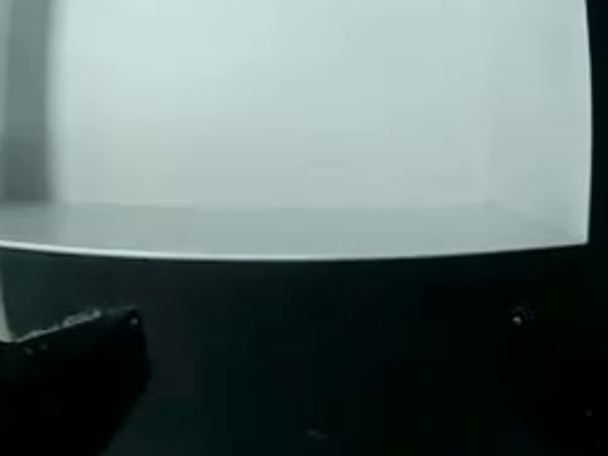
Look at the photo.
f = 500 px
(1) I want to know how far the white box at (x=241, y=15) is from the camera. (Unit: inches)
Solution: I'd say 12.8 inches.
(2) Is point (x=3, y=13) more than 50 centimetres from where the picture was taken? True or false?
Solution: False.
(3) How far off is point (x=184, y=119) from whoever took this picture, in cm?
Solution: The depth is 33.9 centimetres.
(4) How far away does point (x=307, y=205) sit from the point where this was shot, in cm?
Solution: Depth: 34.8 centimetres.
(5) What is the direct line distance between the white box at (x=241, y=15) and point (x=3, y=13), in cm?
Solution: Just about 19.5 centimetres.
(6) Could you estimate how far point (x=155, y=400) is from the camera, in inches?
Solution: Roughly 15.0 inches.
